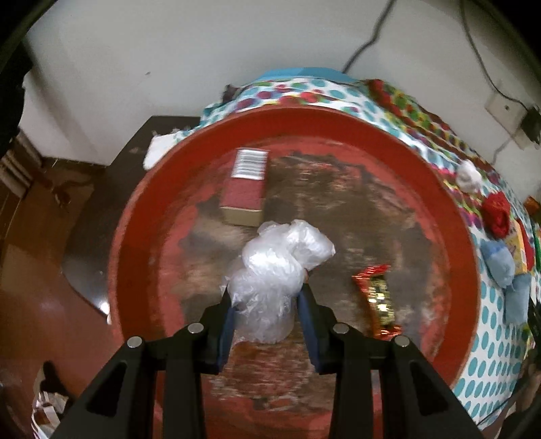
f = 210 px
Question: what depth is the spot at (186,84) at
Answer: 0.368m

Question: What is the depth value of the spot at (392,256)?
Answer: 0.166m

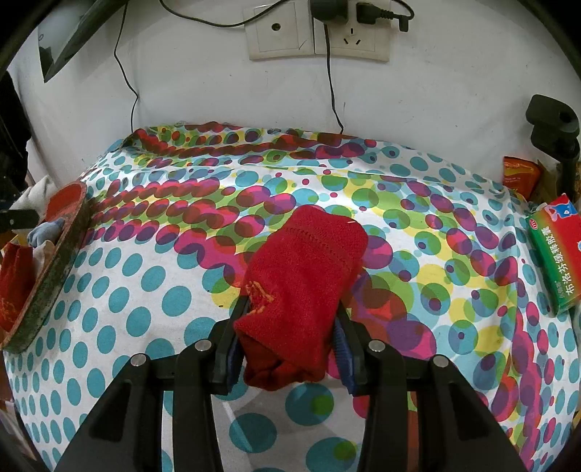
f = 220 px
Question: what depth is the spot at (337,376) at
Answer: 0.103m

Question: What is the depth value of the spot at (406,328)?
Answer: 0.115m

